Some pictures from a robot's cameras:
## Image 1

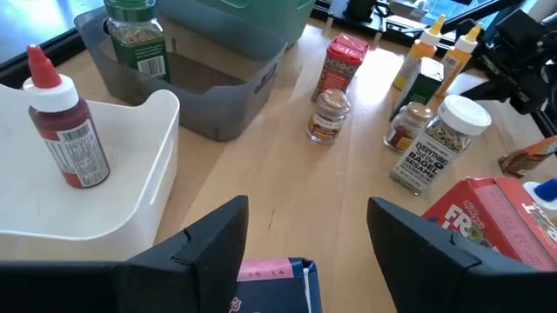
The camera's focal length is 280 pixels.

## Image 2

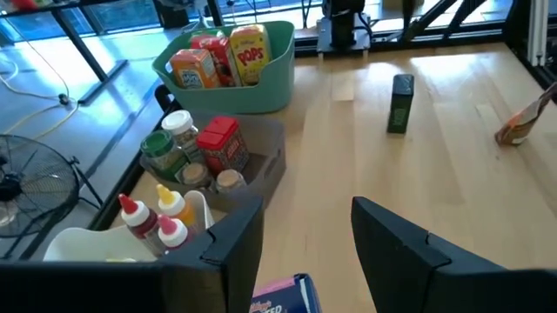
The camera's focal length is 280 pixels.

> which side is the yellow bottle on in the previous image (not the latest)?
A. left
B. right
B. right
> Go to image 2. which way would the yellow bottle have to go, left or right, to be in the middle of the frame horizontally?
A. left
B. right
B. right
